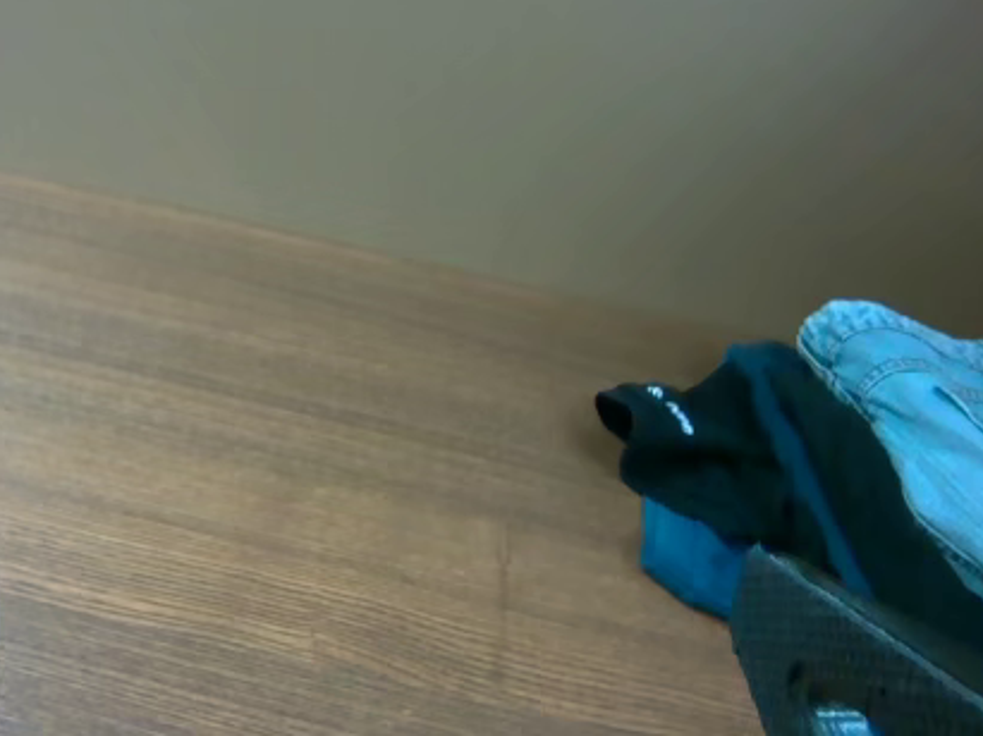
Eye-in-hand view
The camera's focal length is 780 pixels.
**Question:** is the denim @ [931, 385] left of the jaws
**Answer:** no

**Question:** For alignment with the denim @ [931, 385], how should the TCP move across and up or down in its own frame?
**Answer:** Move the gripper 277 mm to the right and 128 mm down.

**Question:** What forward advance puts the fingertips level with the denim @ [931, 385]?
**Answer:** 266 mm in the pointing direction.

